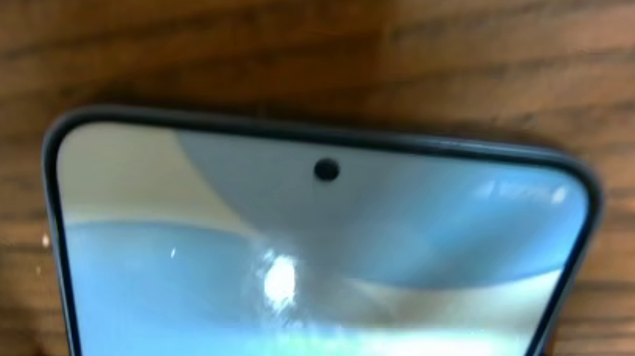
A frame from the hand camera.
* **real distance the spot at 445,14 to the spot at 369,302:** 4.4 cm
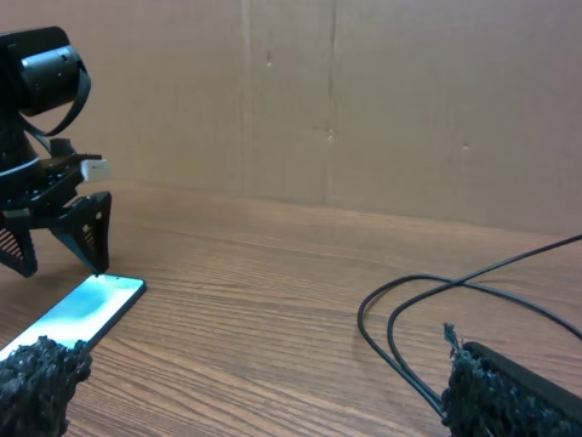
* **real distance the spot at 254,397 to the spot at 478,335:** 21.9 cm
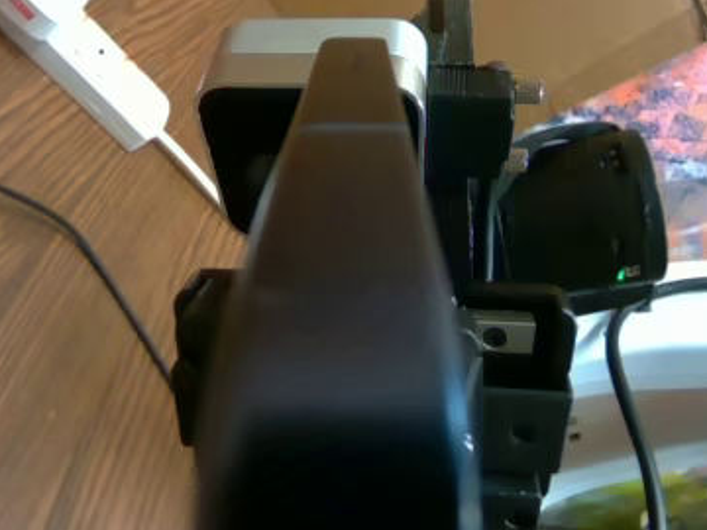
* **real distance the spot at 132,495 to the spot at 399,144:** 39.2 cm
